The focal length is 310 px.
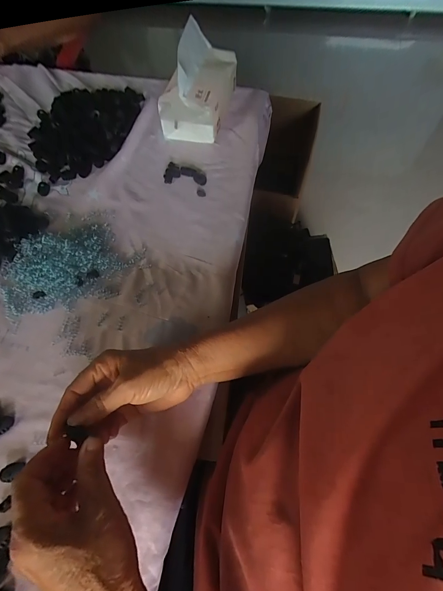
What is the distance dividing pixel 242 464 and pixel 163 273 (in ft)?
0.821

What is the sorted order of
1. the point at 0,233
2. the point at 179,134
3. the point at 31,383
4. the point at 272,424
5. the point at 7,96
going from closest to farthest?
the point at 272,424 < the point at 31,383 < the point at 0,233 < the point at 179,134 < the point at 7,96

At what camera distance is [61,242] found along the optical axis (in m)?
0.421

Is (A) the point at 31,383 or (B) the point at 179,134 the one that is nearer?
(A) the point at 31,383

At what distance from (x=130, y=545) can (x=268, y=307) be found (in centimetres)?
23.8

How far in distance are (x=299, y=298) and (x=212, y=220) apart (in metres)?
0.183

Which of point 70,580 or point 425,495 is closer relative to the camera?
point 425,495

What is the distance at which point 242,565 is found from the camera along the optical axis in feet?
0.767

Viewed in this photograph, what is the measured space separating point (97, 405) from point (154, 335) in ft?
0.377

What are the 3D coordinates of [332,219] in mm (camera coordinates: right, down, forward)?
(540, -372, 1529)

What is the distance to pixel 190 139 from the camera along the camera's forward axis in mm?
516

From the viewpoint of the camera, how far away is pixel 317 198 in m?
1.383

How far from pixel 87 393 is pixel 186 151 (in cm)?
39.9

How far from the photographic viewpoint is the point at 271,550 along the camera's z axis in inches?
8.74

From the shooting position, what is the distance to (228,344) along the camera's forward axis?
322 millimetres

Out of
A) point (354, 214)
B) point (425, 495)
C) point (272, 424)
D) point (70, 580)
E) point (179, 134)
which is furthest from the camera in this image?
point (354, 214)

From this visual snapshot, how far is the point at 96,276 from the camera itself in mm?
418

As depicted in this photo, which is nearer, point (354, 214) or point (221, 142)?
point (221, 142)

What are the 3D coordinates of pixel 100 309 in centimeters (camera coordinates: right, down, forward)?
(-15.5, 1.8, 40.3)

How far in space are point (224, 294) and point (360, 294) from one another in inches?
6.27

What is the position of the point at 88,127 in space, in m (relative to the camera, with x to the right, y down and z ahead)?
(-0.219, -0.277, 0.518)

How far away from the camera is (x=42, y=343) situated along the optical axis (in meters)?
0.385

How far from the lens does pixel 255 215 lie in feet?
2.416
